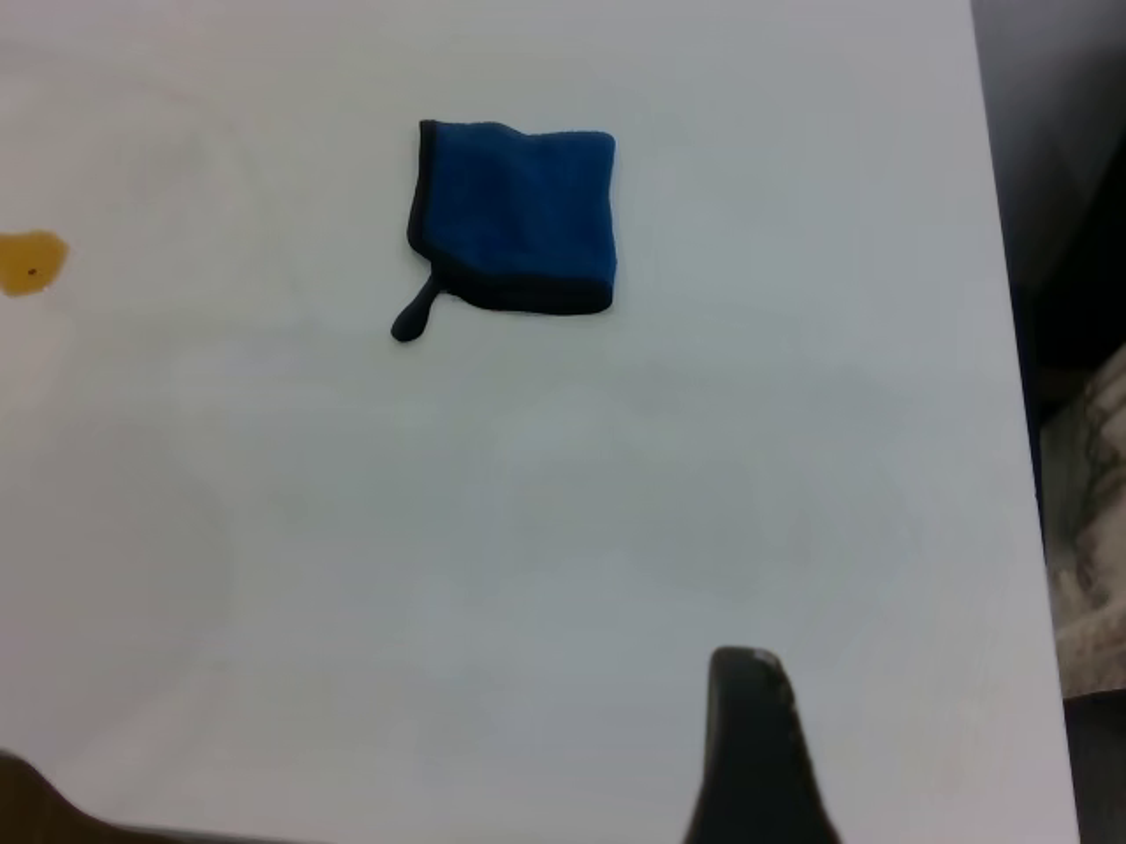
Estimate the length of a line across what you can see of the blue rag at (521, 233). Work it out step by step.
Physical size: about 11.1 cm
Edge pixels: (408, 230), (612, 236)
Apparent size = sqrt((612 - 408)^2 + (236 - 230)^2) = 204 px
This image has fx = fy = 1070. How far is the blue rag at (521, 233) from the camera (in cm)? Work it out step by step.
Distance from the camera = focal length * physical size / apparent size = 1070 * 11.1 / 204 = 58.2 cm
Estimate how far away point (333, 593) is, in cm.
49.3
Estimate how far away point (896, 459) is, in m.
0.524
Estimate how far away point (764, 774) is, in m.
0.096
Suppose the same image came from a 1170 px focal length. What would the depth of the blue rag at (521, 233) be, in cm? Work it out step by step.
Distance from the camera = focal length * physical size / apparent size = 1170 * 11.1 / 204 = 63.7 cm
